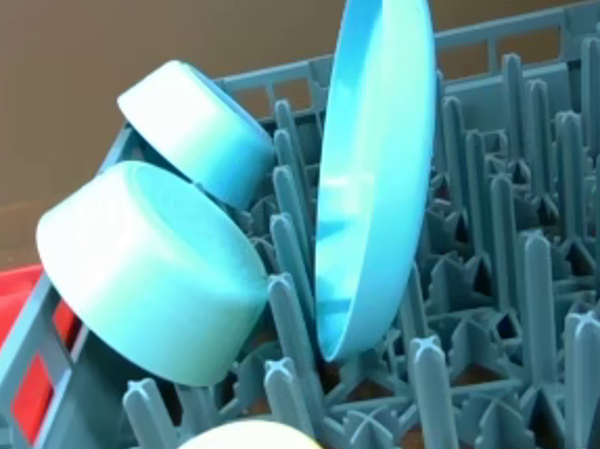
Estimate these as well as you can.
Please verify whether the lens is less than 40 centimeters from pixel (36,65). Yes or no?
no
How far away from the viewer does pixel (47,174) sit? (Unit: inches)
Approximately 25.1 inches.
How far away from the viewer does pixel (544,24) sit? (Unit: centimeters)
Estimated at 49.4 centimeters.
